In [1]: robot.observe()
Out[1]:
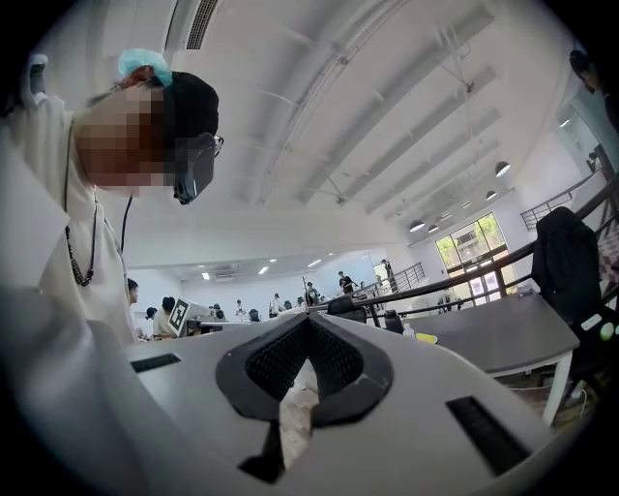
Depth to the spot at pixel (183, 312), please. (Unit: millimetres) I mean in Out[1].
189

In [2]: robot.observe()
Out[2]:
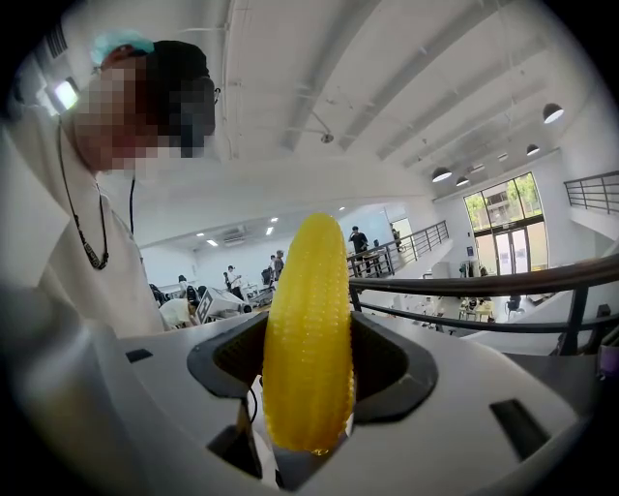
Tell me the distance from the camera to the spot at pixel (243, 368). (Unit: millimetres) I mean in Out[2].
62

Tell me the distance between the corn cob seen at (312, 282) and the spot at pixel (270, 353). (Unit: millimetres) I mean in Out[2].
49

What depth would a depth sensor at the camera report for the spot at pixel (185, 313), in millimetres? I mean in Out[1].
189

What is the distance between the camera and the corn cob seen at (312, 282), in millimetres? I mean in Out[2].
88

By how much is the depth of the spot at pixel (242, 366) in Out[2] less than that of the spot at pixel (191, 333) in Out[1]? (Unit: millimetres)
116

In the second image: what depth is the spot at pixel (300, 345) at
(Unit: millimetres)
73

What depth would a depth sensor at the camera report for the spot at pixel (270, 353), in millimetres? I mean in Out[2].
70

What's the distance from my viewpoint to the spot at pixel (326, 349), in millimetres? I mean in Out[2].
74

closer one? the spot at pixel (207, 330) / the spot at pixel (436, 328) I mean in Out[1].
spot at pixel (207, 330)

